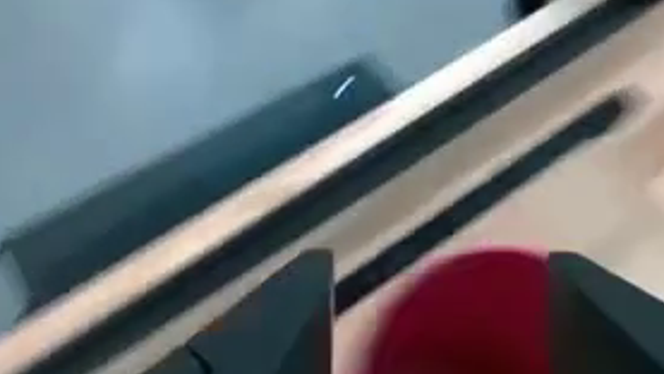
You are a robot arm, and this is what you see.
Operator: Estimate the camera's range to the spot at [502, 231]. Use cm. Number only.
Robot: 47.8
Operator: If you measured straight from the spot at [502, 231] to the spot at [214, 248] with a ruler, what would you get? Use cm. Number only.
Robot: 17.5
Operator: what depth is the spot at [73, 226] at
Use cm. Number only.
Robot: 83.1
